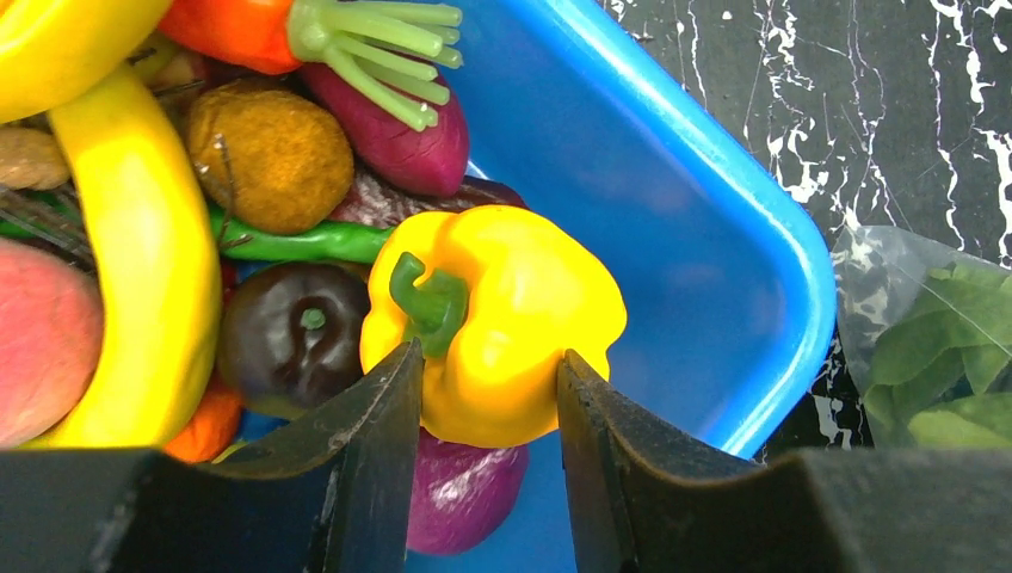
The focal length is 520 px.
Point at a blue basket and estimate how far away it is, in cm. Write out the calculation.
Location: (596, 137)
Edges: (458, 46), (804, 392)
Apparent span = sqrt((804 - 458)**2 + (392 - 46)**2) = 489 px
Actual span ~ 15.8 cm
Distance = focal length * actual span / apparent span = 520 * 15.8 / 489 = 16.8 cm
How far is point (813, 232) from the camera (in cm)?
15.4
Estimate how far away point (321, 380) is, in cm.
18.3
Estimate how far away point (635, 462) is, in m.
0.067
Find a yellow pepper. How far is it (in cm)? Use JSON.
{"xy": [489, 285], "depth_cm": 13.5}
